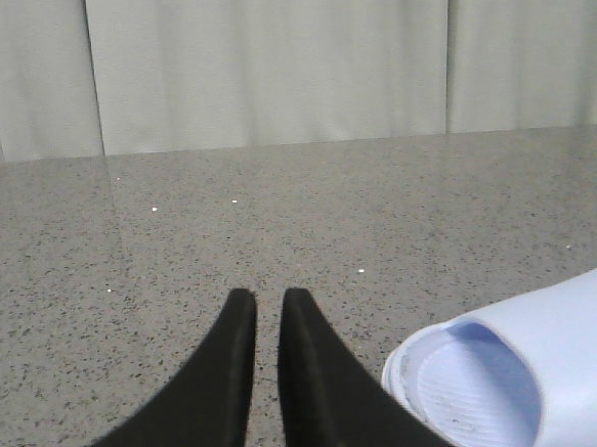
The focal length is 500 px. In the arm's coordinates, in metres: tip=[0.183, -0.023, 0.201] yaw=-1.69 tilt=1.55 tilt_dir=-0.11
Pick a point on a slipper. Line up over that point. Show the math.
Slipper: pixel (516, 371)
Spot straight below the gripper: below the picture
Gap right in the picture ≈ 0.103 m
Gap up in the picture ≈ 0.079 m
Picture right, in the arm's axes = (cos(yaw), sin(yaw)) = (cos(-1.69), sin(-1.69)) = (-0.119, -0.993)
Picture up, in the arm's axes = (-sin(yaw), cos(yaw)) = (0.993, -0.119)
Move = gap right × picture right + gap up × picture up = 0.103 × (-0.119, -0.993) + 0.079 × (0.993, -0.119) = (0.066, -0.112) m
Target = tip + move = (0.183, -0.023) + (0.066, -0.112) = (0.249, -0.135) m
Length of the move = √(0.066² + (-0.112)²) = 0.130 m
Lined up before the move (within 0.02 m)? 0.130 ≥ 0.02, so no
